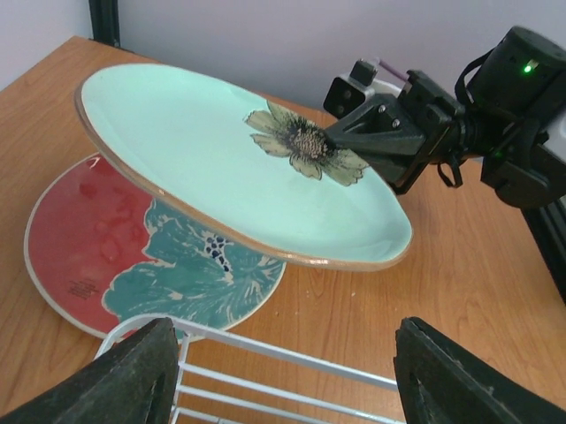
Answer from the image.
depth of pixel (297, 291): 32.8 cm.
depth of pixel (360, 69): 34.0 cm.
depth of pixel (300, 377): 27.8 cm.
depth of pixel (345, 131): 28.8 cm.
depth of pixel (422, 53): 51.3 cm.
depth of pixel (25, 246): 25.7 cm.
